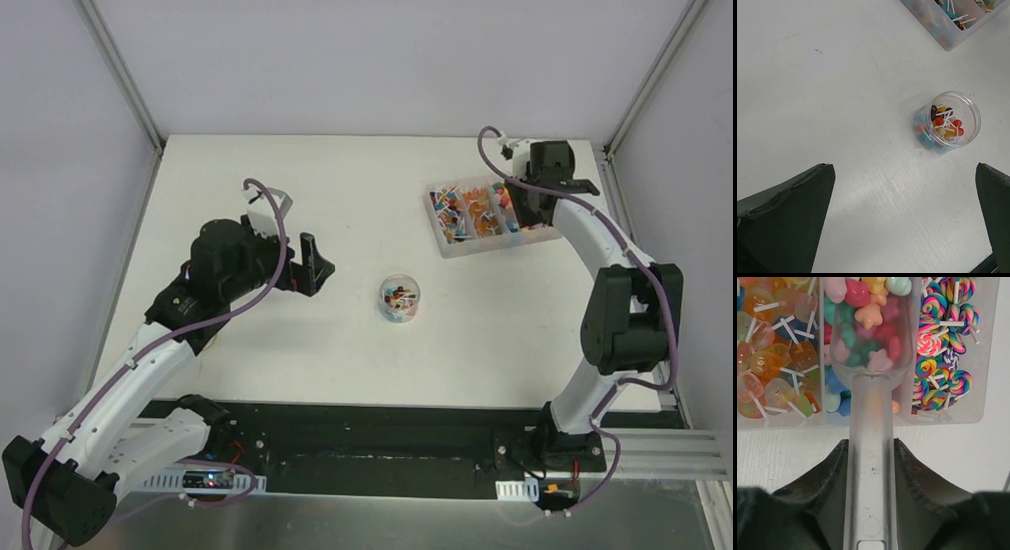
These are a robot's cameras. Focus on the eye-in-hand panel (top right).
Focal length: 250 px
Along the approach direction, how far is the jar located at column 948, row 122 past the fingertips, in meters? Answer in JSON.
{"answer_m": 0.173}
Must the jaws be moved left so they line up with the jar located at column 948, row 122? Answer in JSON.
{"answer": false}
